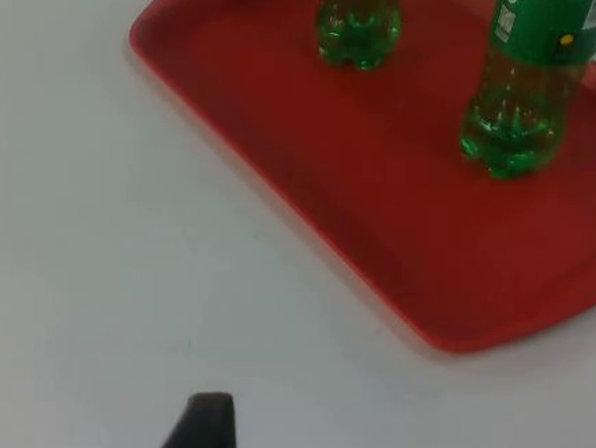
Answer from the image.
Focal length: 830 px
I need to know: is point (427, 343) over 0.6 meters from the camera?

nope

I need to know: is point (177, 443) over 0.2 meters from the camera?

nope

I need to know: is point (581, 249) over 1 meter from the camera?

nope

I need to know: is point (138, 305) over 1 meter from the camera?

nope

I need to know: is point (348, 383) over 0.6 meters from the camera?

nope

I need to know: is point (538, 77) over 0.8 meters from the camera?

nope

